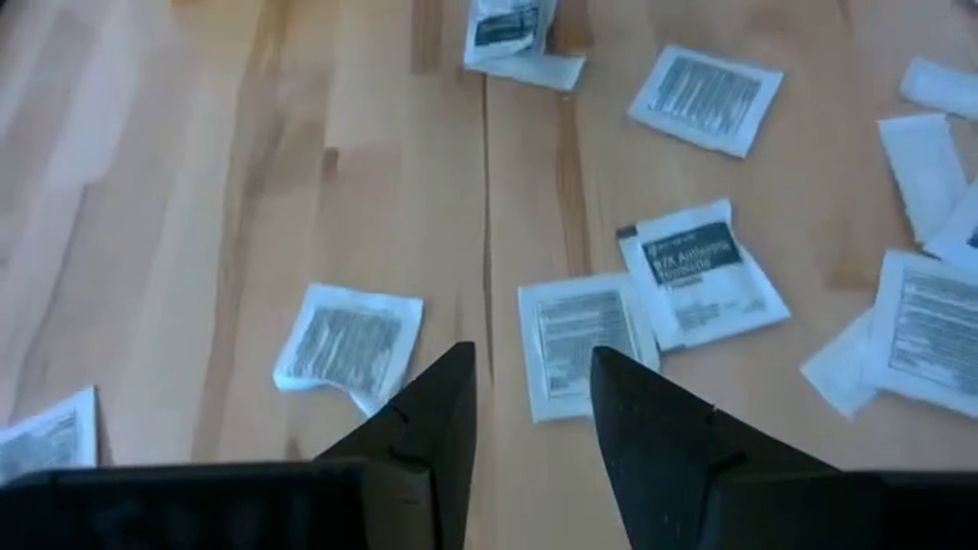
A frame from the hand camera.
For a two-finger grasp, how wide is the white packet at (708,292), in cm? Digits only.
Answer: 4.7
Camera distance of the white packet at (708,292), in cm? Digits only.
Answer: 19.4
